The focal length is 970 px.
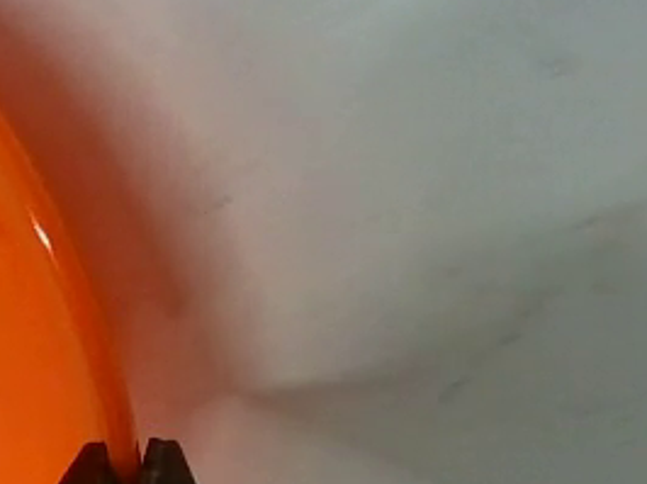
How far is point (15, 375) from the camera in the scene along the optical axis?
167mm

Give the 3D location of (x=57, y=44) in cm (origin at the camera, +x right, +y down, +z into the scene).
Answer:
(-4.1, -3.1, 14.8)

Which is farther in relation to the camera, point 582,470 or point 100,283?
point 100,283

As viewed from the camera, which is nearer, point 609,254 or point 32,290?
point 609,254

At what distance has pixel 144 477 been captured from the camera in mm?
120

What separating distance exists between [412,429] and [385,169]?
40 mm

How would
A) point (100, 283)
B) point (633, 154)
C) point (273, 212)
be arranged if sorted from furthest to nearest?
point (100, 283) → point (273, 212) → point (633, 154)

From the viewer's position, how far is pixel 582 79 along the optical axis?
0.380 feet

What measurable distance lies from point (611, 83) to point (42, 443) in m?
0.113

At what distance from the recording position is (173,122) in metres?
0.144

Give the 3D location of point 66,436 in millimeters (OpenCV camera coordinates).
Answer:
(-45, 34, 163)

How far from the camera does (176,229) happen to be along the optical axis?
0.495ft

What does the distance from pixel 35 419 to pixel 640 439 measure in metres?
0.101

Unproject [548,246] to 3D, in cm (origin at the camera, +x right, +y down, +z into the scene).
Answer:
(2.7, 0.1, 12.5)

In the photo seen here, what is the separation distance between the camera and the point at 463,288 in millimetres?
133

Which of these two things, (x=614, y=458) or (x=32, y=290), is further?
(x=32, y=290)

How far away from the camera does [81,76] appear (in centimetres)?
14.8

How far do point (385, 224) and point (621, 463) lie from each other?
0.044m

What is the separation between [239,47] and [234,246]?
0.030 metres

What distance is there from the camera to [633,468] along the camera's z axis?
0.131m

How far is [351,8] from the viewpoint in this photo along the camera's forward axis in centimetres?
12.5

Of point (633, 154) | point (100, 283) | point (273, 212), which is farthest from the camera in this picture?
point (100, 283)
